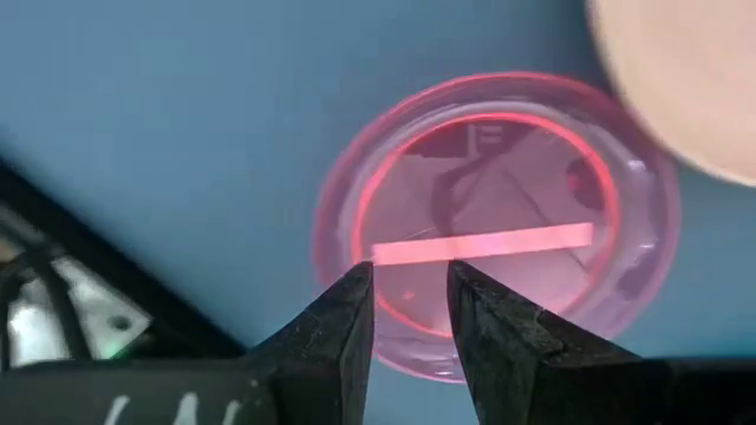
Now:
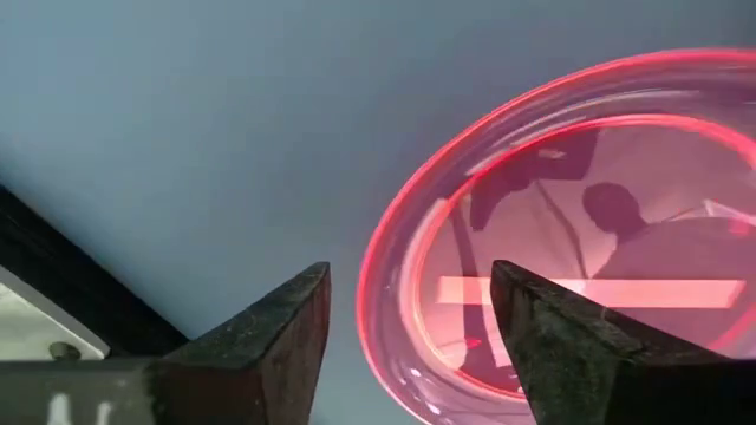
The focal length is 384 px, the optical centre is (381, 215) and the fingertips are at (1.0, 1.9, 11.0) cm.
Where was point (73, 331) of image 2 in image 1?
[126, 305]
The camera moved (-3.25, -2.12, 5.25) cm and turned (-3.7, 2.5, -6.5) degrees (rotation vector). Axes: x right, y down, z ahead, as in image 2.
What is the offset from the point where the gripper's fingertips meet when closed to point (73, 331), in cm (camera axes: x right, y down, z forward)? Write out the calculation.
Same point in image 1: (126, 305)
Lens distortion: small
Without the rotation = (126, 305) rotated by (3.7, -2.5, 6.5) degrees = (97, 251)
Disparity in y = 251 − 331 = -80 px
Pixels from centre = 251 − 215 = 36 px
Depth = (focal length × move down − pixels from centre × move ahead) ÷ disparity = (384 × (-2.12) − 36 × 5.25) ÷ (-80) = (-814.08 − 189) ÷ (-80) = -1003.08 ÷ (-80) = 12.5 cm
Right of the camera ≈ -10.2 cm
Down from the camera ≈ 3.8 cm
From the fingertips = (right, down, depth) − fingertips = (-10.2, 3.8, 12.5) − (1.0, 1.9, 11.0) = (-11.2, 1.9, 1.5) cm
Between the fingers? no
